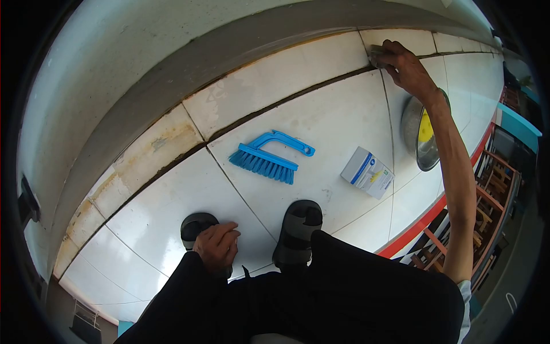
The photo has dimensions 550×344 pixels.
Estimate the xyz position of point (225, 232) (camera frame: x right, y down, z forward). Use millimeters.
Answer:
(-105, 106, 318)

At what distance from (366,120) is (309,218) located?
260 millimetres

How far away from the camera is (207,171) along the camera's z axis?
0.317m

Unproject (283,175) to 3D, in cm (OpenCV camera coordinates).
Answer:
(0.6, -0.3, 33.1)

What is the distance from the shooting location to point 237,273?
465 mm

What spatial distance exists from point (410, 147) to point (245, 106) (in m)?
0.400

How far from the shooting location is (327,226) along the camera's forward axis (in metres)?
0.473

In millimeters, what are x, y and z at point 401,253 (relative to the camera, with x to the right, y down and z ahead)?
(734, 460, 804)

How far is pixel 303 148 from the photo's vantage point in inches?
13.08

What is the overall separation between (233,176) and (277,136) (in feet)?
0.368

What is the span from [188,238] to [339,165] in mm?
384

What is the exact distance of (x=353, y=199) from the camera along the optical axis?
1.490ft

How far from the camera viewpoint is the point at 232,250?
33.8 cm

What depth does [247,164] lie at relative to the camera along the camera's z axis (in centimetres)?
30.3

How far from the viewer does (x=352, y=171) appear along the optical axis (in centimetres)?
39.6

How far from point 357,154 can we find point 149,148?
17.80 inches

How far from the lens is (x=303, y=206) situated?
15.62 inches

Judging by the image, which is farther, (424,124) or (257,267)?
(257,267)

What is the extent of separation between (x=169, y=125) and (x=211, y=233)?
22.5 cm
